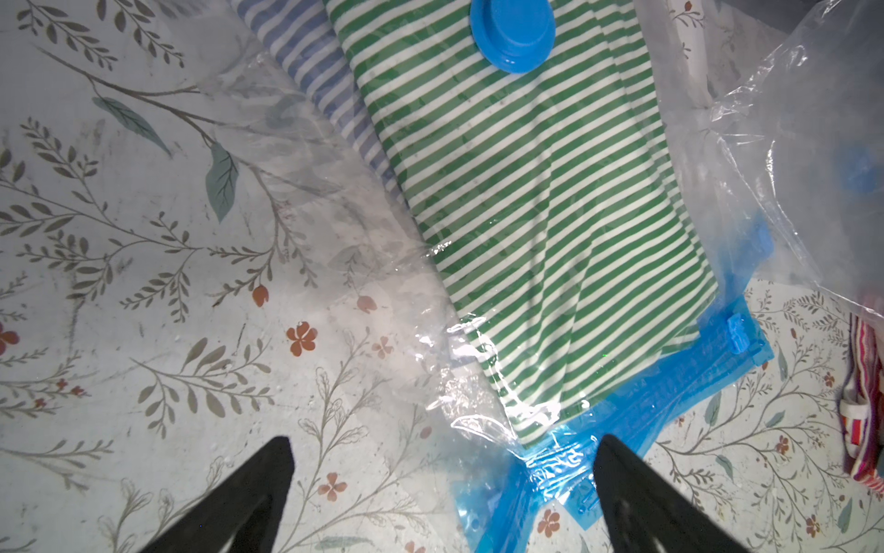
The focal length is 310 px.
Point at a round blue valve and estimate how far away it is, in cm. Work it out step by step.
Location: (514, 26)
Edge pixels: (473, 36), (555, 36)
Apparent size = 555 - 473 = 82 px
Actual size ~ 4.8 cm
Depth = focal length * actual size / apparent size = 310 * 4.8 / 82 = 18.1 cm
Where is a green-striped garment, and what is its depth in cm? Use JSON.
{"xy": [532, 164], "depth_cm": 19.0}
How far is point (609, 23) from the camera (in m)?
0.200
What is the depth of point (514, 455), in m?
0.199
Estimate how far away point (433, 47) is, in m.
0.178
